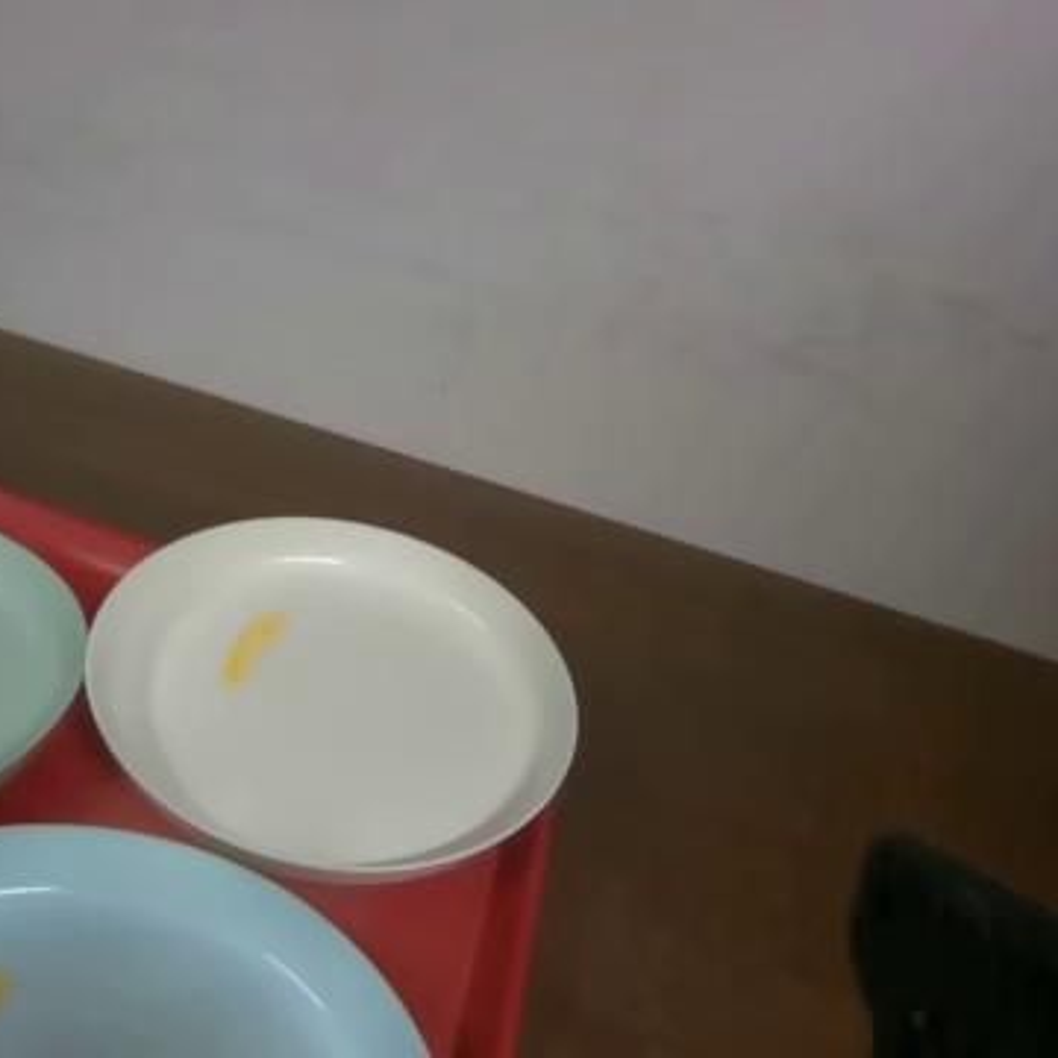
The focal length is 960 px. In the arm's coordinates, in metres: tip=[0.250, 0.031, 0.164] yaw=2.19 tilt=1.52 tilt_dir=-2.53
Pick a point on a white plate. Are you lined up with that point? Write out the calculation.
White plate: pixel (330, 692)
Going straight down, the gripper lands: below the image
Gap right in the image ~ 0.010 m
Gap up in the image ~ 0.243 m
Image right, in the arm's axes = (cos(yaw), sin(yaw)) = (cos(2.19), sin(2.19)) = (-0.580, 0.814)
Image up, in the arm's axes = (-sin(yaw), cos(yaw)) = (-0.814, -0.580)
Move = gap right * image right + gap up * image up = 0.010 * (-0.580, 0.814) + 0.243 * (-0.814, -0.580) = (-0.204, -0.133) m
Goal = tip + move = (0.250, 0.031) + (-0.204, -0.133) = (0.046, -0.102) m
Distance to move = sqrt((-0.204)**2 + (-0.133)**2) = 0.244 m
Lined up (within 0.02 m)? 0.244 >= 0.02, so no
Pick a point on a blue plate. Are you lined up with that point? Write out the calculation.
Blue plate: pixel (168, 956)
Going straight down, the gripper lands: below the image
Gap right in the image ~ -0.028 m
Gap up in the image ~ 0.118 m
Image right, in the arm's axes = (cos(yaw), sin(yaw)) = (cos(2.19), sin(2.19)) = (-0.580, 0.814)
Image up, in the arm's axes = (-sin(yaw), cos(yaw)) = (-0.814, -0.580)
Move = gap right * image right + gap up * image up = -0.028 * (-0.580, 0.814) + 0.118 * (-0.814, -0.580) = (-0.080, -0.091) m
Goal = tip + move = (0.250, 0.031) + (-0.080, -0.091) = (0.170, -0.060) m
Distance to move = sqrt((-0.080)**2 + (-0.091)**2) = 0.121 m
Lined up (within 0.02 m)? 0.121 >= 0.02, so no
